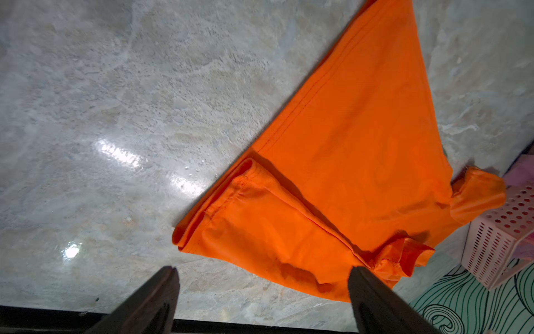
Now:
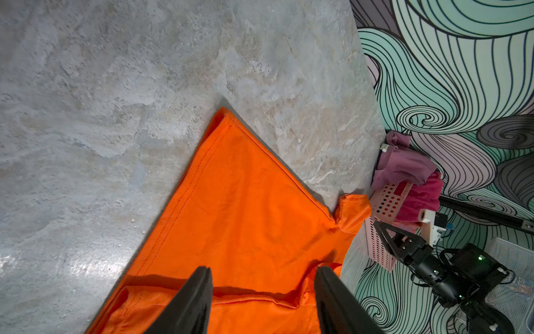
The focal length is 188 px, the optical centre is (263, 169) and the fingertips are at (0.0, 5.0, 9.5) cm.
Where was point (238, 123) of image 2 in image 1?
[407, 0]
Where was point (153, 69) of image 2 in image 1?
out of view
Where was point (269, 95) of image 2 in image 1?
out of view
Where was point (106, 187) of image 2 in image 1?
[260, 39]
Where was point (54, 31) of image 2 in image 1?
out of view
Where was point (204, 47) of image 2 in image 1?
out of view
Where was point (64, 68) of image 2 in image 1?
out of view
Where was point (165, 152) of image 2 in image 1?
[318, 17]
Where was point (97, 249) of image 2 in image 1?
[236, 109]
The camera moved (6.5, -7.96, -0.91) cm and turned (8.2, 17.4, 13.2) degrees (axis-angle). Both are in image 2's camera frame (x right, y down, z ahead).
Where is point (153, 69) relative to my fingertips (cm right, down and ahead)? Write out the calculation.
Match in image 1: out of view, so can't triangulate
Depth by eye ≈ 15.8 cm
Right of the camera ≈ -9.3 cm
Down from the camera ≈ -8.0 cm
Offset = (right, down, depth) − fingertips = (-9.3, -8.0, 15.8) − (0.0, 5.0, 9.5) = (-9.3, -13.0, 6.3) cm
If I closed now, would that point be between the fingertips? no
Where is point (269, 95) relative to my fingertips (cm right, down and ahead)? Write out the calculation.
Match in image 1: out of view, so can't triangulate
Depth by eye ≈ 24.2 cm
Right of the camera ≈ 0.7 cm
Down from the camera ≈ -9.0 cm
Offset = (right, down, depth) − fingertips = (0.7, -9.0, 24.2) − (0.0, 5.0, 9.5) = (0.7, -14.0, 14.7) cm
If I closed now, would that point be between the fingertips? no
